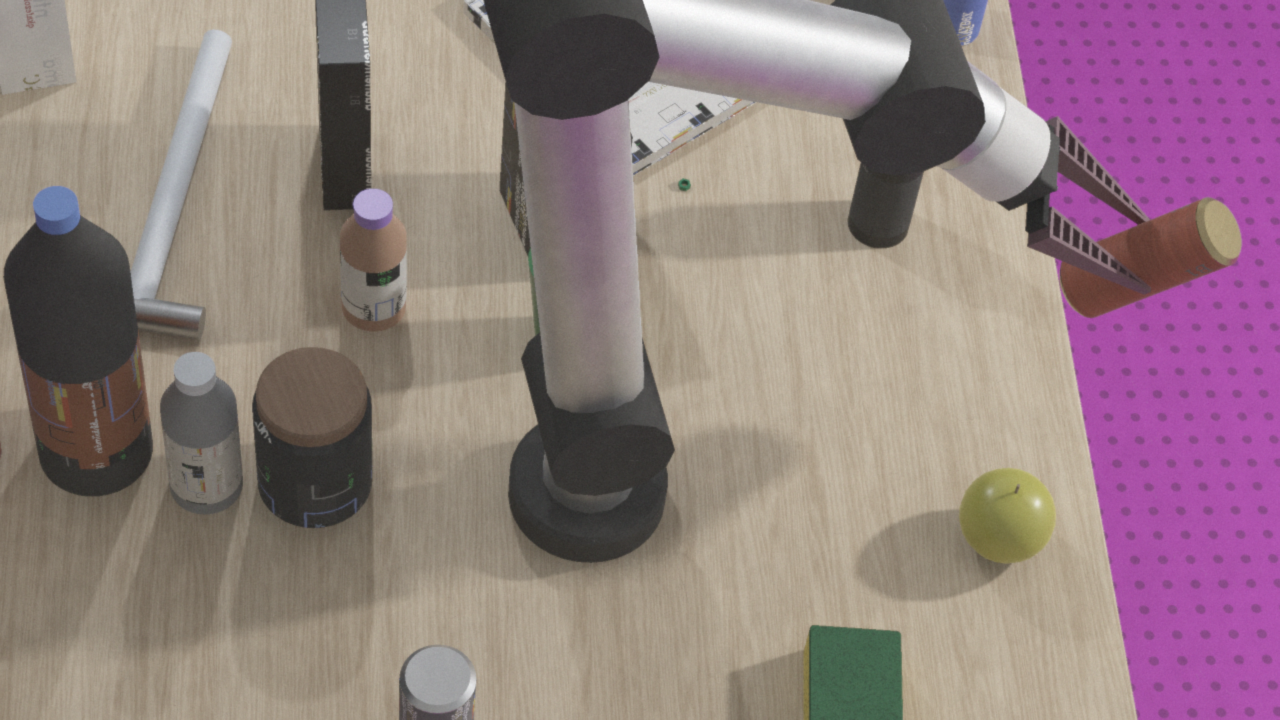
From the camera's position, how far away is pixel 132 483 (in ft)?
6.811

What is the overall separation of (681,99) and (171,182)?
1.446 ft

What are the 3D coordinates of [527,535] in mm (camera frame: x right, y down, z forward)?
(-87, 135, 2069)

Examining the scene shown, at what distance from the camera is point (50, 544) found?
2040 millimetres

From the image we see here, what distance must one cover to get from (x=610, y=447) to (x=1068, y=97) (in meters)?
1.587

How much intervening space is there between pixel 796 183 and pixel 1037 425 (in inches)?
11.91

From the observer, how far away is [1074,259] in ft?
6.369

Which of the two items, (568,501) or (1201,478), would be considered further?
(1201,478)

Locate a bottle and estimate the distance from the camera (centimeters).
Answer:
[201,437], 197.6 centimeters

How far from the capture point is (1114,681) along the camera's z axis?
6.707ft

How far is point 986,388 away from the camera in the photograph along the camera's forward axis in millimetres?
2189

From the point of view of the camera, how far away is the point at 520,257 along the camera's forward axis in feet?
7.309

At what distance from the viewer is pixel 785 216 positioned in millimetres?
2274

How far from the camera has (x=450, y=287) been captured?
7.234 feet

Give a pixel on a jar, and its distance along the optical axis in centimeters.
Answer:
(313, 437), 196.2 centimeters

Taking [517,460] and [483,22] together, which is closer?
[517,460]

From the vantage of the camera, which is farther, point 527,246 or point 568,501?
point 527,246

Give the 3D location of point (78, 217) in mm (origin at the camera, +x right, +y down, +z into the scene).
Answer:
(-385, -98, 1845)

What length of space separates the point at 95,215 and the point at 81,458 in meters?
0.278
